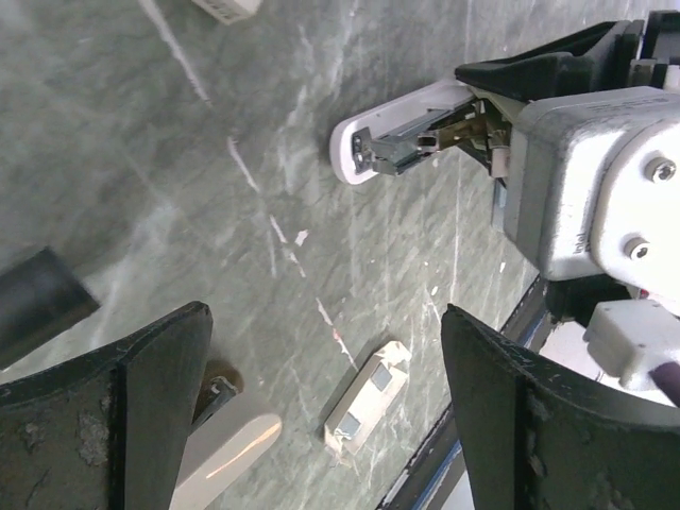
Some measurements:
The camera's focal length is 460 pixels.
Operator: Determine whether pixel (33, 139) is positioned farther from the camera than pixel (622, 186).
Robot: yes
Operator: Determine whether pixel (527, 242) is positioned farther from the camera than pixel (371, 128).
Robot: no
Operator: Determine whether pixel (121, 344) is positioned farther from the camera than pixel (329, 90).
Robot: no
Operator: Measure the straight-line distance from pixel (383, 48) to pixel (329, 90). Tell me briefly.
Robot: That's roughly 1.6 inches.
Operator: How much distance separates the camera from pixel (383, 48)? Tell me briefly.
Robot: That's 8.9 inches.
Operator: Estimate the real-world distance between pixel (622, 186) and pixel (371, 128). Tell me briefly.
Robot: It comes to 5.2 inches.
